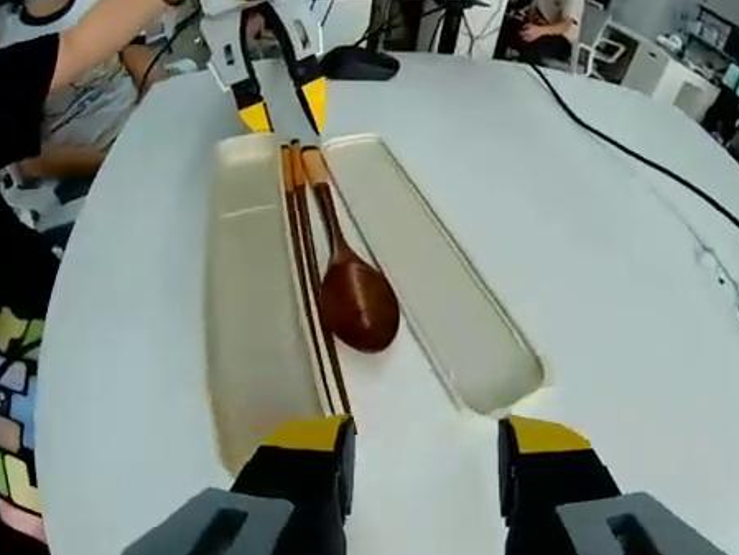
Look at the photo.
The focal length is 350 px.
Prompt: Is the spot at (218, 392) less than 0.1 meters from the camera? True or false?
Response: False.

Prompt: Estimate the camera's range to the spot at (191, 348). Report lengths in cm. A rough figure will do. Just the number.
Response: 17

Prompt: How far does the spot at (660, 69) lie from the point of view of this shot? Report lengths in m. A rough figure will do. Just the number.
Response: 1.58

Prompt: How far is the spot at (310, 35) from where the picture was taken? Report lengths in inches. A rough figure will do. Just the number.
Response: 9

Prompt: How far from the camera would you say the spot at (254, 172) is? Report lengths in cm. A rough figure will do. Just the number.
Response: 26

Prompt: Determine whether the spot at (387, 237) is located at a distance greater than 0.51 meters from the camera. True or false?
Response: False.

